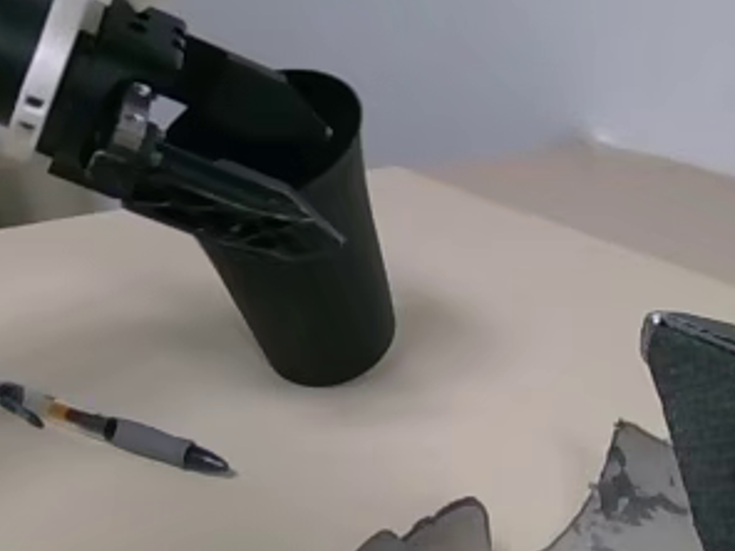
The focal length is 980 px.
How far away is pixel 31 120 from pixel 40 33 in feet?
0.101

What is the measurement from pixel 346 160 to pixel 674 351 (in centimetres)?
28.2

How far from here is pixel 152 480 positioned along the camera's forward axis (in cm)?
34.6

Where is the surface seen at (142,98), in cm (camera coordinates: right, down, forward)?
(-7.2, -5.7, 31.0)

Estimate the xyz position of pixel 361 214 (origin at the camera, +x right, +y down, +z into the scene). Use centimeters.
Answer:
(-0.3, -2.4, 39.9)

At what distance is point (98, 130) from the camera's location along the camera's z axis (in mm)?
308

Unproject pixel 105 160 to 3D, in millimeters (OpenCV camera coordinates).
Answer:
(-83, -37, 305)

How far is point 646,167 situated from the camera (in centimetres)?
77.0

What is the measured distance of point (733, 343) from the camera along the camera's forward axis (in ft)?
0.302

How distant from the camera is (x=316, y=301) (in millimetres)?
404

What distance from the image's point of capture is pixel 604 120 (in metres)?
0.817

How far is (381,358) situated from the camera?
433mm

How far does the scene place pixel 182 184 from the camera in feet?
1.038

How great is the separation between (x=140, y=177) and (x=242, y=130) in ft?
0.194

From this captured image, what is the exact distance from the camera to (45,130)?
30.2cm
